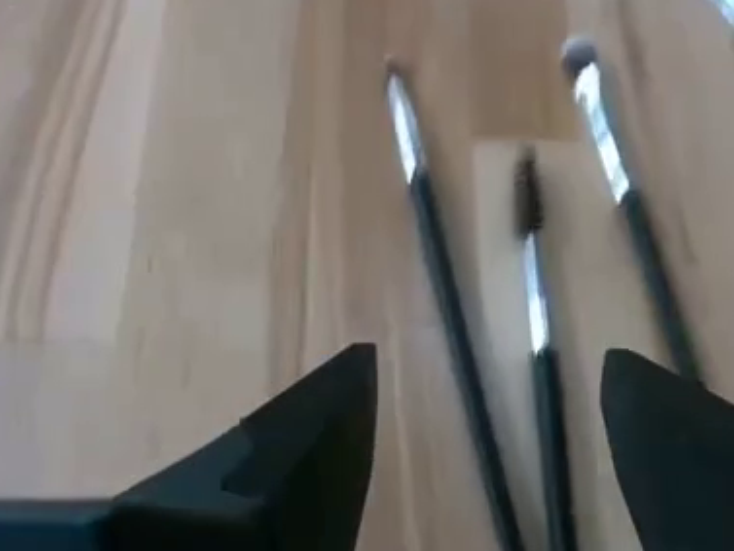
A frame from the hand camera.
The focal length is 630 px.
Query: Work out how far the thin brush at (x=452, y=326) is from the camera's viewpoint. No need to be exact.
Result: 6 in.
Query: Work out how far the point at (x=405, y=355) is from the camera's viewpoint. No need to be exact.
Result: 6 in.
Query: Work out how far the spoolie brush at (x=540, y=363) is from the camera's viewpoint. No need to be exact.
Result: 6 in.
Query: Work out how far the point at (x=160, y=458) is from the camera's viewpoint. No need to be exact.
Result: 6 in.
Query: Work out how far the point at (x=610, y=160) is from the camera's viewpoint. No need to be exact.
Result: 7 in.
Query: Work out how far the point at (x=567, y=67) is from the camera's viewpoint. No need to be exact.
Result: 7 in.
